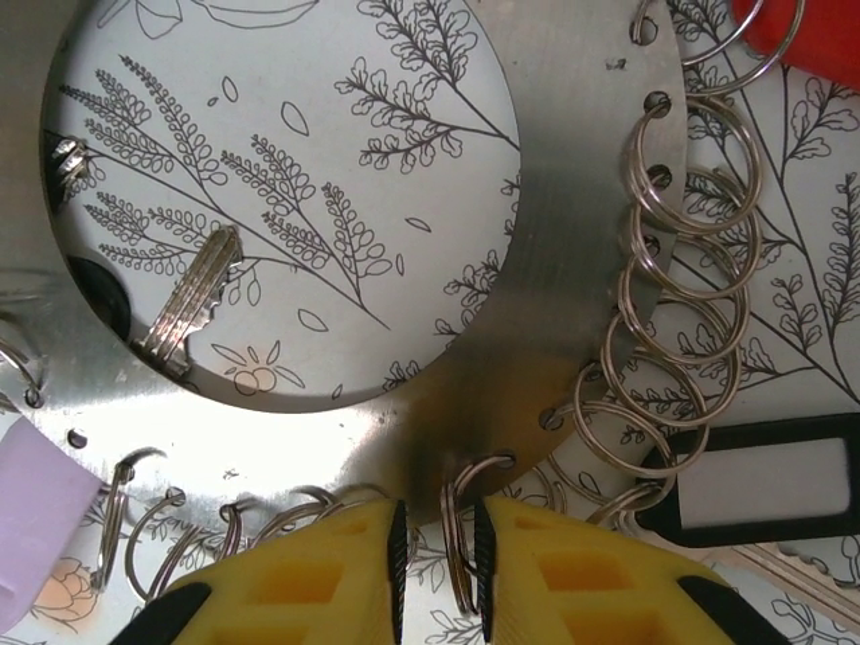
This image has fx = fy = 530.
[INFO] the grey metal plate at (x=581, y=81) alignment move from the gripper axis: 2cm right, 7cm up.
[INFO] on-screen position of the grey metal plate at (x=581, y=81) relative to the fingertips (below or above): Above.
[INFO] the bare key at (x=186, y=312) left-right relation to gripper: Left.
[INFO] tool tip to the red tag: 10cm.
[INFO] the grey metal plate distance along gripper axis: 3cm.
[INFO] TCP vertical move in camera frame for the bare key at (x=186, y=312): Up.
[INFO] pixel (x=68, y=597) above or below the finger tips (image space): Below.
